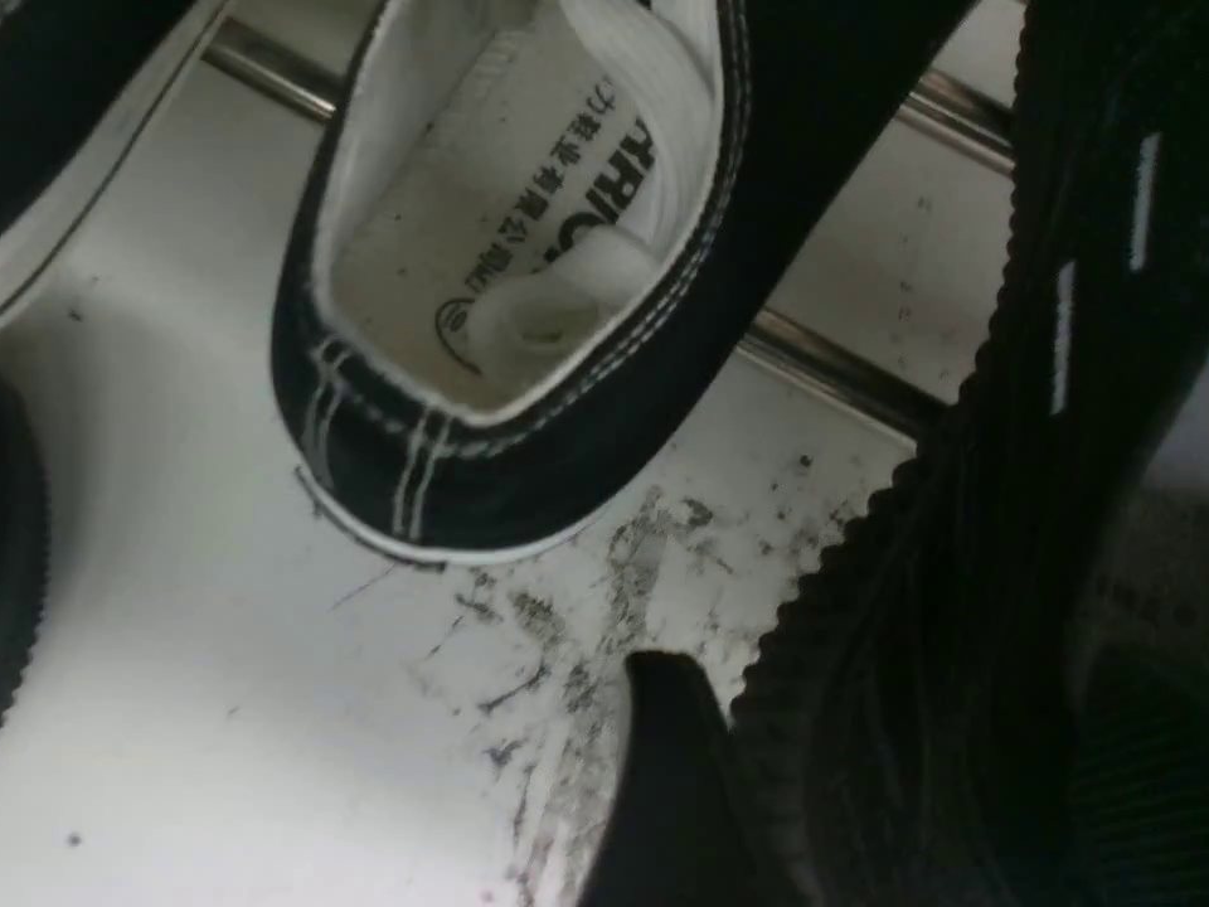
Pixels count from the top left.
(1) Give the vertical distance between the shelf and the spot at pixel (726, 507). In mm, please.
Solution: ~0 mm
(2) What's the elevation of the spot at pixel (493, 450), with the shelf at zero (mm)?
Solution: ~152 mm
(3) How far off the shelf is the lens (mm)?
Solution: ~282 mm
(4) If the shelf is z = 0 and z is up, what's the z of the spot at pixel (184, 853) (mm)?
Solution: ~0 mm
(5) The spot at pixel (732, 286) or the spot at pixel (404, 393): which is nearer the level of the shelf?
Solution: The spot at pixel (732, 286)
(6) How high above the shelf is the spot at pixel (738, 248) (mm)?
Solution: ~131 mm
